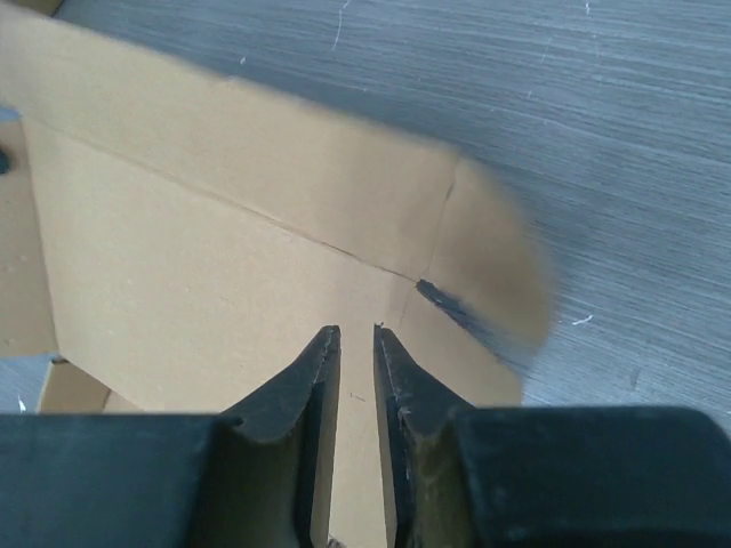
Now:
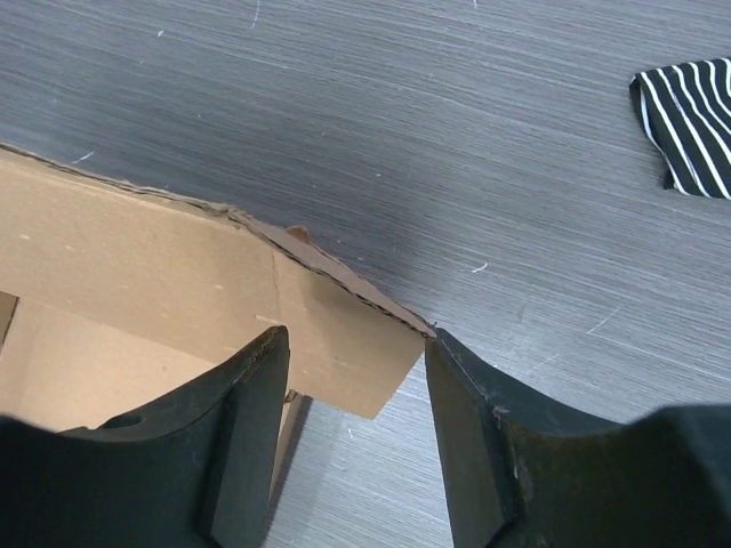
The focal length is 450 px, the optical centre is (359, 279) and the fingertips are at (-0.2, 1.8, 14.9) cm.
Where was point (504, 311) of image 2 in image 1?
[612, 374]
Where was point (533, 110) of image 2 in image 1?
[660, 131]
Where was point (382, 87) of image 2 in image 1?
[471, 108]
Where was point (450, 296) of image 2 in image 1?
[544, 351]
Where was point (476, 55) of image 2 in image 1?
[587, 68]
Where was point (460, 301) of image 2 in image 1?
[557, 358]
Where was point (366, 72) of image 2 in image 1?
[453, 92]
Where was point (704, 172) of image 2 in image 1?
out of view
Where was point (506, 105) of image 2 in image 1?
[623, 126]
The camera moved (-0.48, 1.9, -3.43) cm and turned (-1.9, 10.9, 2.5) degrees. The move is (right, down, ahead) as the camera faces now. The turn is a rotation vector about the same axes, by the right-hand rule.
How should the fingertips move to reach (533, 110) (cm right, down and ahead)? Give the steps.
In image 1: (660, 131)
Lens distortion: small, but the shift is too small to rely on once the turn is undone
Depth by eye ≈ 31.5 cm
Right of the camera ≈ 12.3 cm
Down from the camera ≈ -12.0 cm
From the fingertips = (right, down, depth) - fingertips = (12.3, -12.0, 31.5) - (-0.2, 1.8, 14.9) = (12.5, -13.8, 16.6) cm
Would the fingertips close on that exact spot? no
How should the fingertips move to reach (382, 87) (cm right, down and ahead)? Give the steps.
In image 1: (471, 108)
Lens distortion: small
With the camera's turn undone = (471, 108) rotated by (1.9, -10.9, -2.5) degrees = (376, 93)
Parallax in x = 376 - 382 = -6 px, too small to triangulate
Depth by eye ≈ 33.3 cm
Right of the camera = (x - centre x) * depth / focal length = (382 - 359) * 33.3 / 450 = 1.7 cm
Down from the camera = (y - centre y) * depth / focal length = (87 - 279) * 33.3 / 450 = -14.2 cm
From the fingertips = (right, down, depth) - fingertips = (1.7, -14.2, 33.3) - (-0.2, 1.8, 14.9) = (1.9, -16.0, 18.4) cm
Would the fingertips close on that exact spot? no
